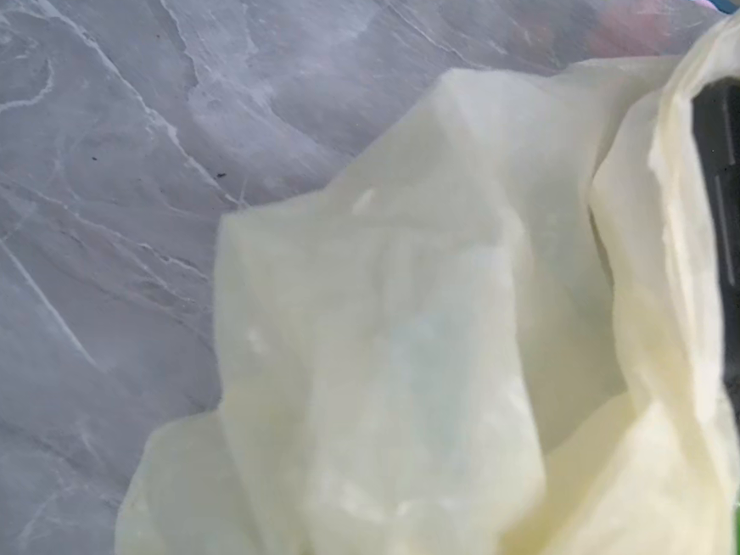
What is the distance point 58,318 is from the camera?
223mm

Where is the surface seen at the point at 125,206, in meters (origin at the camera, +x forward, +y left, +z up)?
(0.251, 0.087, 0.022)

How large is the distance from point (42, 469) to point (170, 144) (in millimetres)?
130

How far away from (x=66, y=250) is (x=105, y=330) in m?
0.03

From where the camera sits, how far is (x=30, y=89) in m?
0.28

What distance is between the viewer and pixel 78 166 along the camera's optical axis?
25.8cm

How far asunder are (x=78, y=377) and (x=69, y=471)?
0.03m

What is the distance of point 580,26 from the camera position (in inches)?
14.42

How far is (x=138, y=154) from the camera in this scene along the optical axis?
265 millimetres

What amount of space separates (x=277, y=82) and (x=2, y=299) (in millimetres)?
140

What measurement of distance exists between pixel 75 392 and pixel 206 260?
0.06 metres

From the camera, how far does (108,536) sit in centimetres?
18.5

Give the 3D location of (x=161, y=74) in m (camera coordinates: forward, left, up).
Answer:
(0.291, 0.084, 0.079)

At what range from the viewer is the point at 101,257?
237 millimetres

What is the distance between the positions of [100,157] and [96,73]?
4.3 cm

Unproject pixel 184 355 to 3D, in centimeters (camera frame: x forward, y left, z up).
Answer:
(21.9, 6.1, -2.7)

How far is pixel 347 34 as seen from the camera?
32.4 centimetres

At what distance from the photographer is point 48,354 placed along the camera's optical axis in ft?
0.71
